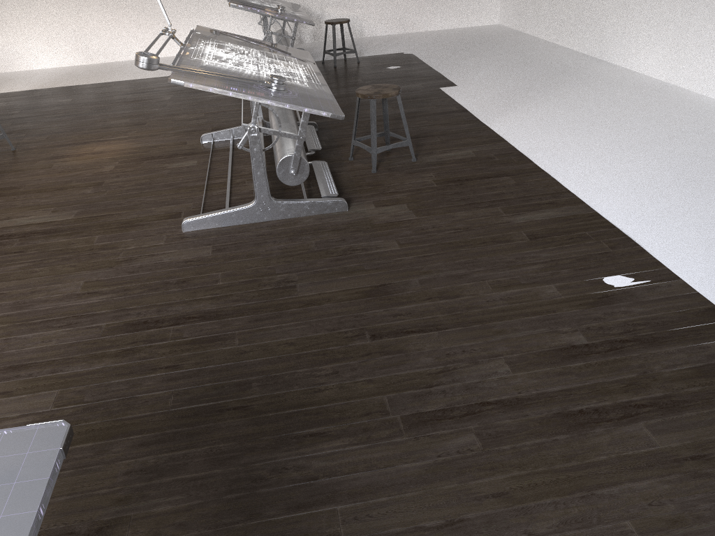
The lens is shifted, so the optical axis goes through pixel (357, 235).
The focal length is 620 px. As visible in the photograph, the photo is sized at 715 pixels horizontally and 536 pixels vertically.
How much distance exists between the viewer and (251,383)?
2344mm

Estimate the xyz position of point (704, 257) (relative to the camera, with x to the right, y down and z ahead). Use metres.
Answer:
(1.65, 0.11, 2.95)

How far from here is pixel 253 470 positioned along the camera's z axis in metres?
1.96

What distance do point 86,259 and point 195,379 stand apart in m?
1.38

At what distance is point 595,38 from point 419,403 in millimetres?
6131

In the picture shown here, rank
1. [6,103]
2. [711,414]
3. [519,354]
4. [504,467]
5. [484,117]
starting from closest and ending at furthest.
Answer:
[504,467] → [711,414] → [519,354] → [484,117] → [6,103]

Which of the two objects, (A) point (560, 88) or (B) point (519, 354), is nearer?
(B) point (519, 354)

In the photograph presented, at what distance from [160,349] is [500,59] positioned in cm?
595

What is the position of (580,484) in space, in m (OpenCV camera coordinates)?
(0.66, 0.74, 1.83)

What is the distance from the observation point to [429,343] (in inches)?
98.1

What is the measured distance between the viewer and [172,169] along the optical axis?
4.60m

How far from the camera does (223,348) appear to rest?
256 cm

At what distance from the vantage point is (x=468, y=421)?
2.09 m

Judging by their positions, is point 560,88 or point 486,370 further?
point 560,88

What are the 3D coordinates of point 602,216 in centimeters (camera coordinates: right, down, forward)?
(136, -11, 342)

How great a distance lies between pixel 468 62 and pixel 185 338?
567cm

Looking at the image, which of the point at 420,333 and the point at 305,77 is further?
the point at 305,77

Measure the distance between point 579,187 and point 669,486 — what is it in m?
2.29

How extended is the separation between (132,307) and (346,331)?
3.45 ft

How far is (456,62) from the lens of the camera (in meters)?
7.36

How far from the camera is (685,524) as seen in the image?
1.69 m

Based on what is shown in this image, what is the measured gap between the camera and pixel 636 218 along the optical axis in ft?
11.1

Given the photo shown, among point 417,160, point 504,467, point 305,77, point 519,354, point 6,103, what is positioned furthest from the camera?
point 6,103
